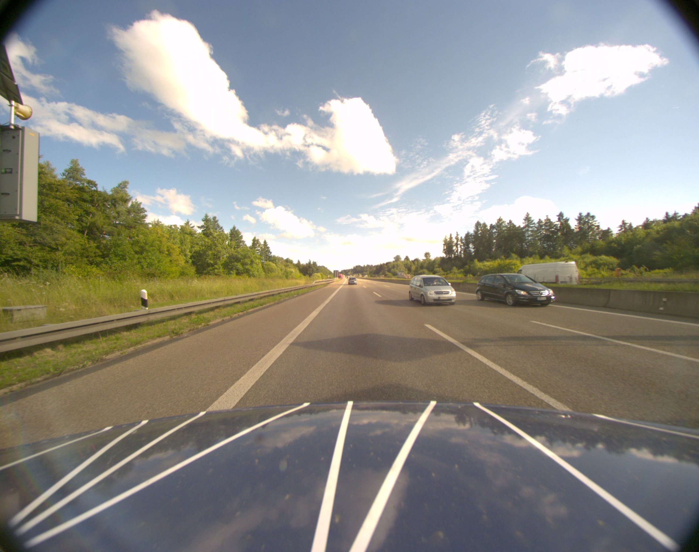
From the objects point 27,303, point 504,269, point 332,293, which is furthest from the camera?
point 504,269

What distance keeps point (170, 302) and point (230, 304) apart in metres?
4.12

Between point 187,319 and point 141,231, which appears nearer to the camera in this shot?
point 187,319

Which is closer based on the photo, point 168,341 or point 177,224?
point 168,341

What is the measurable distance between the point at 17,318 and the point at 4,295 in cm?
172

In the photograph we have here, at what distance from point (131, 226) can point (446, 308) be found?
60339 mm

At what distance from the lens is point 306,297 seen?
2042 cm

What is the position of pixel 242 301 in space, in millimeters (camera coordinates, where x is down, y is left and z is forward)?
(1150, 5501, 12477)

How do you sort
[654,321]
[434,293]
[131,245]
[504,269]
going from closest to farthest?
[654,321]
[434,293]
[131,245]
[504,269]

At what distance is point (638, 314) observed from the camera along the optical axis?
9.06m

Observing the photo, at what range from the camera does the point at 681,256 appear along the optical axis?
3343cm

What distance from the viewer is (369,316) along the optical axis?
10.3 metres

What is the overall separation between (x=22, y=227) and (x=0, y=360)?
3337mm

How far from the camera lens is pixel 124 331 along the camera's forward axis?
596 cm

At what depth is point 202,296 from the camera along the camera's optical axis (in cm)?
1558

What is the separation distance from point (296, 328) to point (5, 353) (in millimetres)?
5660

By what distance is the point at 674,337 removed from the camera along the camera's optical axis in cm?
608

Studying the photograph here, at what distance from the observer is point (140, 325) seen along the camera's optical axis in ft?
21.0

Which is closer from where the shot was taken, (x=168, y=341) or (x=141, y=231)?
(x=168, y=341)

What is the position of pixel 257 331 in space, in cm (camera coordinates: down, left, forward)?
(170, 301, 793)

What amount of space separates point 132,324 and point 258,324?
3.59 meters

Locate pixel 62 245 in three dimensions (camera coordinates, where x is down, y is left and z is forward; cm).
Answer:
(-473, 4052, 3449)

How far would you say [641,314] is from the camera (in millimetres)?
8958
